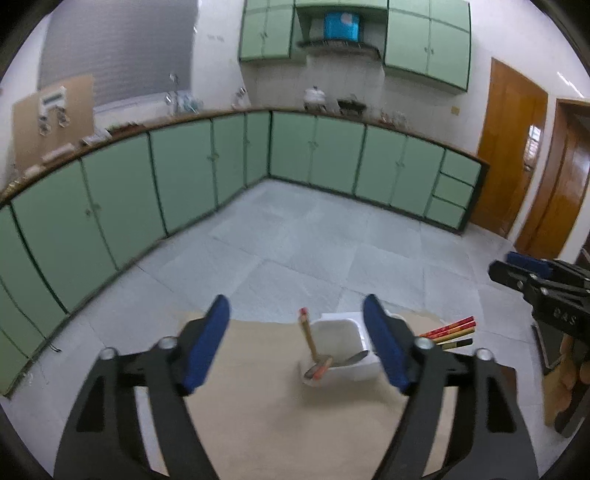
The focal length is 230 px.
[request] What's the range from the camera to the white plastic bin in m? Return JSON.
[reply] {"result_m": 0.3}
[request] Is a grey tiled floor in the frame? Return JSON.
[reply] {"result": true}
[request] Find a beige table and give the pixel. Return JSON.
[reply] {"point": [277, 414]}
[request] How far away from the viewer does the spot at pixel (149,285) sit in m? Return JSON.
[reply] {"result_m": 1.0}
